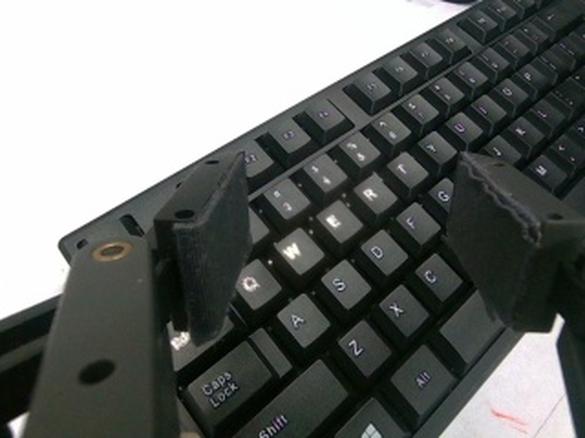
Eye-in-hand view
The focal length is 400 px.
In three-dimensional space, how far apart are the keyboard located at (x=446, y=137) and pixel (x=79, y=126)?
16.1 cm
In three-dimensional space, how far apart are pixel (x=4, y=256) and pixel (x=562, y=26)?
28.7 cm
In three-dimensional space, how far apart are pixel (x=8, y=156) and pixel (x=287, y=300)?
13.2 cm
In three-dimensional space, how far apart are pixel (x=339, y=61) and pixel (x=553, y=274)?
17.3 cm
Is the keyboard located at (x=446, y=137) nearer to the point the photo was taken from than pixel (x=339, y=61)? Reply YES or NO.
YES
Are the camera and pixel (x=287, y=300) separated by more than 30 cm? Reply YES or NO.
NO
